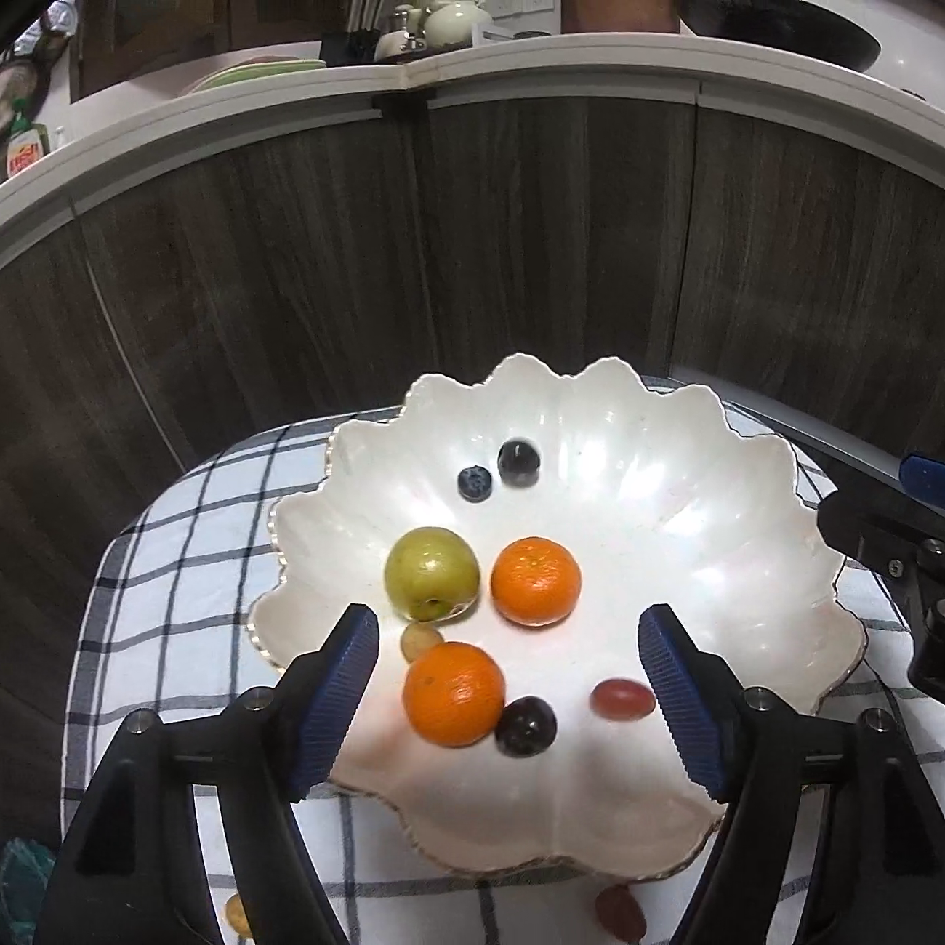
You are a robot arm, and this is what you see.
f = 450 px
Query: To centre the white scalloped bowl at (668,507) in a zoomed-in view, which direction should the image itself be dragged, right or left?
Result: left
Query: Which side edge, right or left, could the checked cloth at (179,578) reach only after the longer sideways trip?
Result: right
